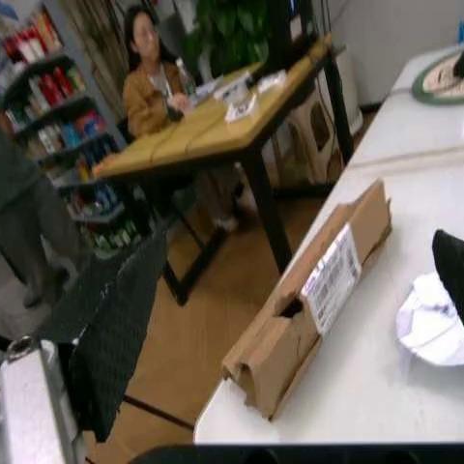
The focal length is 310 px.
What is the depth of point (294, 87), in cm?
120.7
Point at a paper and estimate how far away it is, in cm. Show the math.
Position in the image: (431, 324)
Endpoints: (410, 293), (450, 367)
Size in the image = sqrt((450 - 410)^2 + (367 - 293)^2) = 84 px
Actual size: about 6.9 cm
Distance = focal length * actual size / size in the image = 310 * 6.9 / 84 = 25.5 cm
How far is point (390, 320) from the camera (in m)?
0.307
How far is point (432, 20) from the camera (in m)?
2.069
